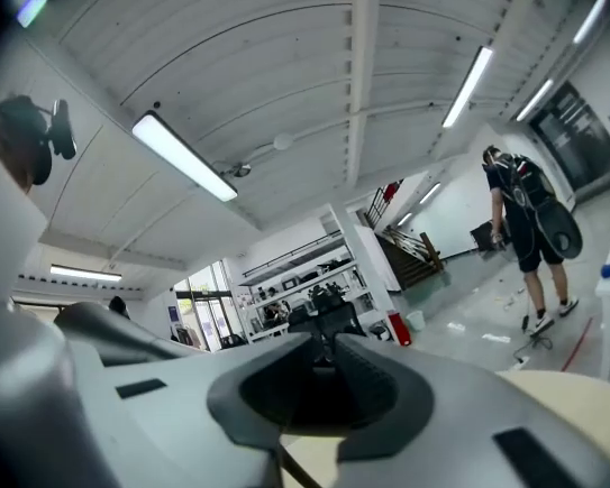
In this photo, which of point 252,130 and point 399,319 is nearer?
point 252,130

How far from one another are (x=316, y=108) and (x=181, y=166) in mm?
1384

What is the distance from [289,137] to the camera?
4.755ft

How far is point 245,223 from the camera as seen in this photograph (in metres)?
2.746

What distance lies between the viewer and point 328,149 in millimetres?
2148

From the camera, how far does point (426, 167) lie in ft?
9.603

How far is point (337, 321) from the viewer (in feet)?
5.902

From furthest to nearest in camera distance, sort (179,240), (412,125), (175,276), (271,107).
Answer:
(175,276), (179,240), (412,125), (271,107)

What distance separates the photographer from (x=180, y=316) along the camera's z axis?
426.8 cm

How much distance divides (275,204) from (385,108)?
2.173 metres

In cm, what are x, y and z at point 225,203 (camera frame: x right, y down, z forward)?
(-107.2, -54.2, 218.3)

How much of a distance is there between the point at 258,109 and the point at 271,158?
66.3 centimetres

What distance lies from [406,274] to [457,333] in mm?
3226

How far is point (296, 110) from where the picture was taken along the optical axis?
1476mm

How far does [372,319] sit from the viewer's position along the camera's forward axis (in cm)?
221.5

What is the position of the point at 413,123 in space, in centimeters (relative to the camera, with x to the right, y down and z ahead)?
(163.6, -191.6, 202.1)

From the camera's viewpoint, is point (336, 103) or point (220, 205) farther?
point (220, 205)

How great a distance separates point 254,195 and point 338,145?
1.402m

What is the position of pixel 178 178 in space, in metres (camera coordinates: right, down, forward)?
(-1.392, -0.710, 1.606)

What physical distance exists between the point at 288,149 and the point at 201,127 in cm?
99.0

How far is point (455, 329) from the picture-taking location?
154.2 centimetres

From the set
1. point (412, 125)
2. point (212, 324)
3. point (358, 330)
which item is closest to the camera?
point (358, 330)

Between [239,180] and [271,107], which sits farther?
[239,180]
